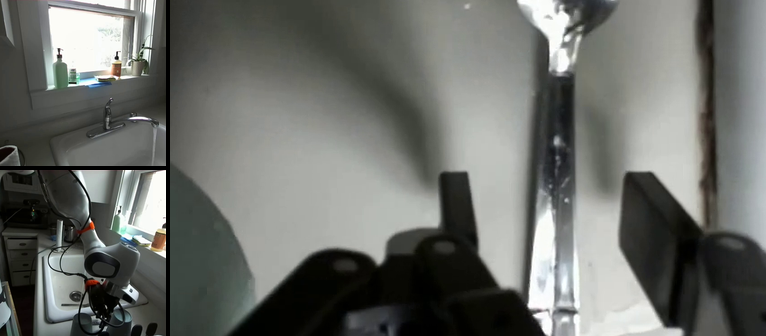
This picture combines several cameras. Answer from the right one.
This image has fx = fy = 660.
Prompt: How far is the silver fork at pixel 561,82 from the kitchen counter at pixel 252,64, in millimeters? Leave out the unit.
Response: 80

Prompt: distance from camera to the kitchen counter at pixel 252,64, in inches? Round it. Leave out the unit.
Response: 7

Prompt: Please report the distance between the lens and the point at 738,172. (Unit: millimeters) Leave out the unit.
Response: 174

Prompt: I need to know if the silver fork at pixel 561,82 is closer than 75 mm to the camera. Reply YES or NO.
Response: NO

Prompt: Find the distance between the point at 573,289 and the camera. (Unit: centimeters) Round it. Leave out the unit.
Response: 19

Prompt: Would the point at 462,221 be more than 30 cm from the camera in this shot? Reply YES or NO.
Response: NO

